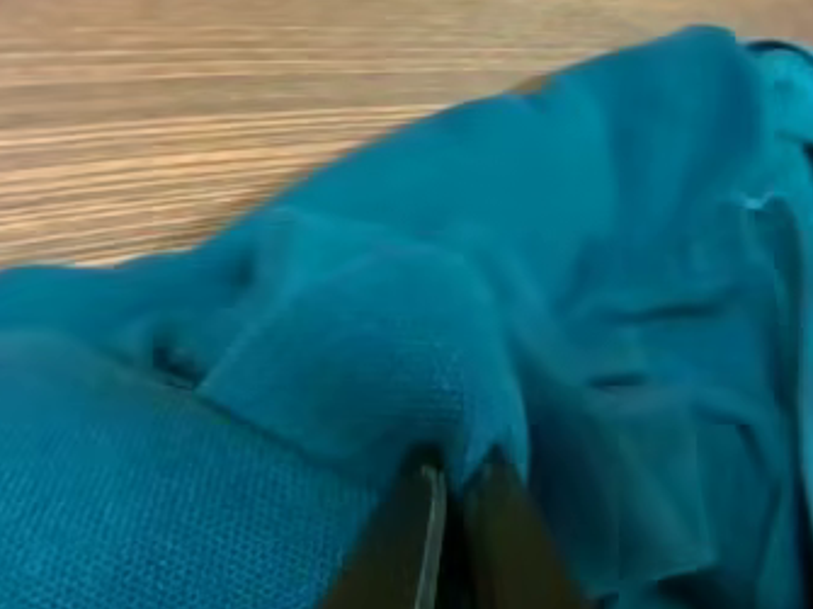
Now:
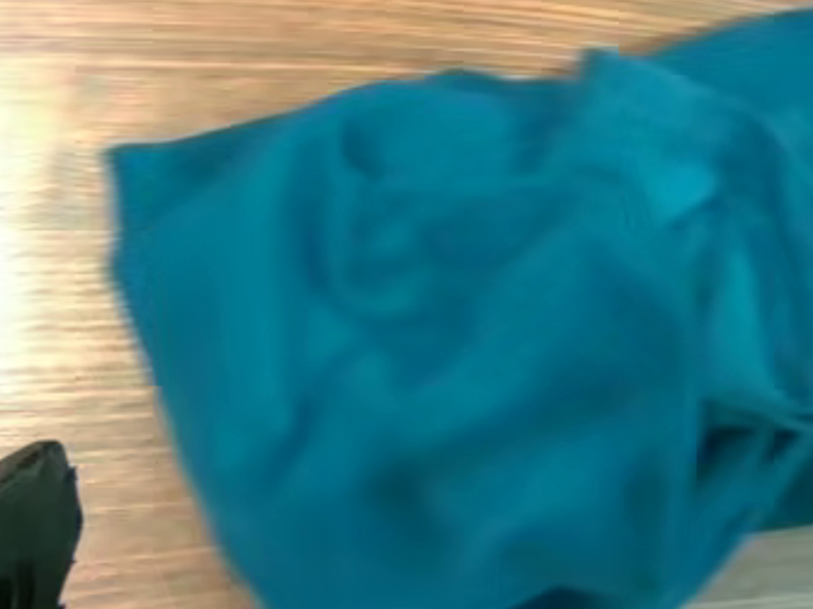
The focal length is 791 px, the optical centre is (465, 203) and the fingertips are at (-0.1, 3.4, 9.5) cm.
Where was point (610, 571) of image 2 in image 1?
out of view
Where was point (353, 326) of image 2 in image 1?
out of view
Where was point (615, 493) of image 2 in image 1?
out of view
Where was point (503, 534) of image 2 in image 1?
out of view
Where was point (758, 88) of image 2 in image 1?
[426, 203]
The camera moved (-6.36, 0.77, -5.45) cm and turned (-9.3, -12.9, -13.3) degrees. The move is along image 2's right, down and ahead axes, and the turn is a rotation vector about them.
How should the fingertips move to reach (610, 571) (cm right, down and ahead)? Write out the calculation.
In image 1: out of view, so can't triangulate
Depth by eye ≈ 23.5 cm
Right of the camera = (x - centre x) * depth / focal length = (610 - 465) * 23.5 / 791 = 4.3 cm
Down from the camera = (y - centre y) * depth / focal length = (571 - 203) * 23.5 / 791 = 10.9 cm
Offset = (right, down, depth) - fingertips = (4.3, 10.9, 23.5) - (-0.1, 3.4, 9.5) = (4.4, 7.5, 14.0) cm
Would the fingertips close on that exact spot? no
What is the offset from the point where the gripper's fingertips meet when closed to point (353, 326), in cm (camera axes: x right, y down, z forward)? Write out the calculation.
In image 1: out of view, so can't triangulate
Depth by eye ≈ 22.8 cm
Right of the camera = (x - centre x) * depth / focal length = (353 - 465) * 22.8 / 791 = -3.2 cm
Down from the camera = (y - centre y) * depth / focal length = (326 - 203) * 22.8 / 791 = 3.5 cm
Offset = (right, down, depth) - fingertips = (-3.2, 3.5, 22.8) - (-0.1, 3.4, 9.5) = (-3.1, 0.1, 13.3) cm
Would the fingertips close on that exact spot? no
